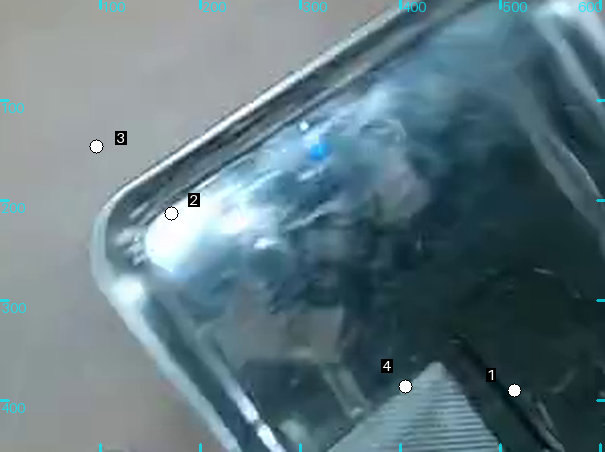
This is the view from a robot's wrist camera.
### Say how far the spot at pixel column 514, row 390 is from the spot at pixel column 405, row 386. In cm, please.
My estimate is 4.6 cm.

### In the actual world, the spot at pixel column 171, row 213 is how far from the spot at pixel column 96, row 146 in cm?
Straight line: 3.9 cm.

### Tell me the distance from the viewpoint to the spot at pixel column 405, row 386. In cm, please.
It's 31.5 cm away.

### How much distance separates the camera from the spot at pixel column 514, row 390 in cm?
Approximately 31.5 cm.

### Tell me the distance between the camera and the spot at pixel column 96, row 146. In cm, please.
It's roughly 31.4 cm from the lens.

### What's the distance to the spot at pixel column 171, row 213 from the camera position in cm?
31.3 cm.

